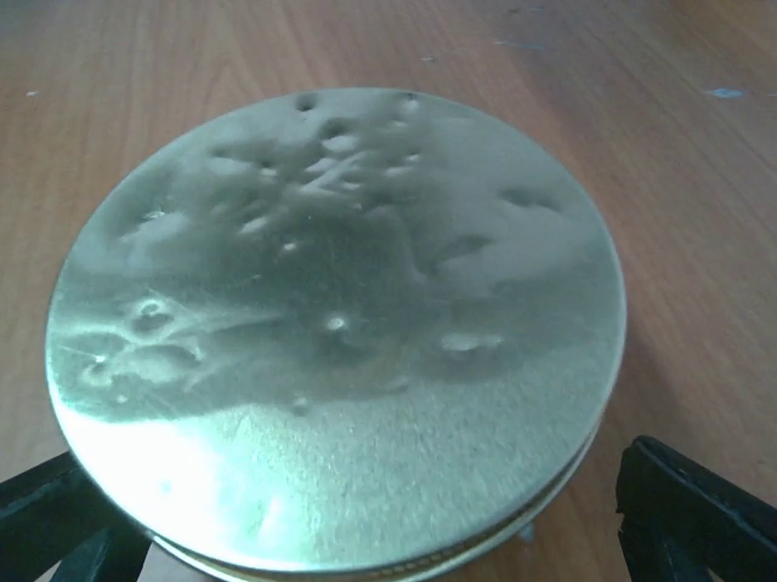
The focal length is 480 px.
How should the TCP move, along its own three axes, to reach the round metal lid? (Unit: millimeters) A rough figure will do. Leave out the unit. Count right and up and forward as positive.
(-8, 40, -18)
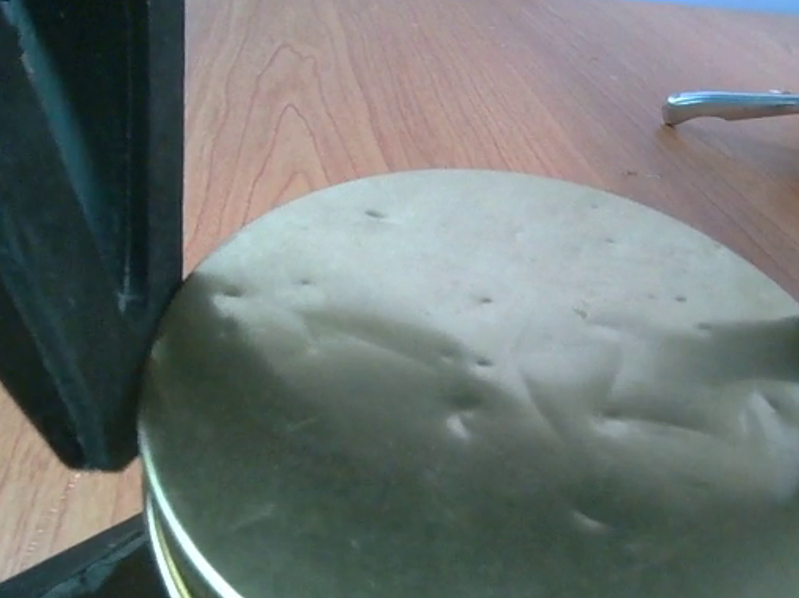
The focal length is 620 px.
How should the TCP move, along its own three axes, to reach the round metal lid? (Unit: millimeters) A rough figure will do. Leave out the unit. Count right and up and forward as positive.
(2, 35, -20)
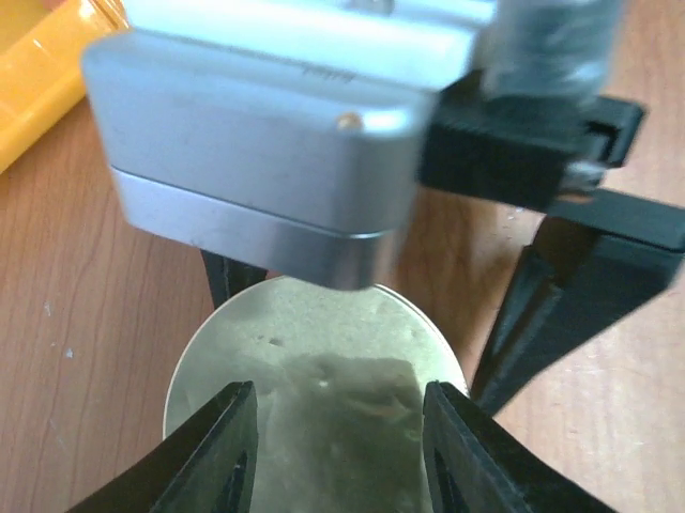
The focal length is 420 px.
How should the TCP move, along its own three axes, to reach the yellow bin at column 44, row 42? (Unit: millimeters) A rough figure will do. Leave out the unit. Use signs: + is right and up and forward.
(-125, 81, 123)
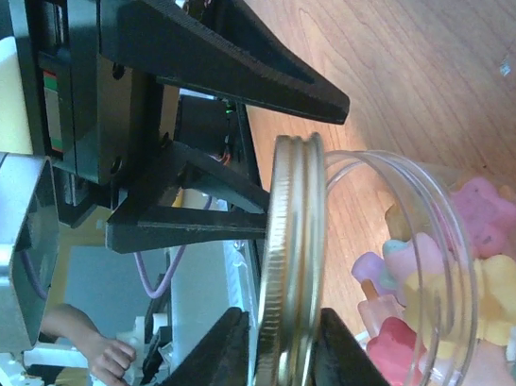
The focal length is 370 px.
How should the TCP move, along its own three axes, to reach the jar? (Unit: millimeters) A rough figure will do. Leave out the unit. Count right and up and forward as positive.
(60, 10, 8)
